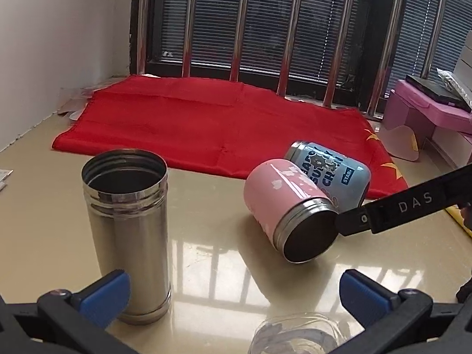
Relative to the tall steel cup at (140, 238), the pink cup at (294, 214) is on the right in the image.
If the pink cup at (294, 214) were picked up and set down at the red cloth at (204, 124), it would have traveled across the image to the left.
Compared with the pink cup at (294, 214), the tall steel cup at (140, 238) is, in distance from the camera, closer.
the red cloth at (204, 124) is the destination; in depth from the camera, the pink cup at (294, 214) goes farther
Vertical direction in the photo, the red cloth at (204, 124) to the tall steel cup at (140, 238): down.
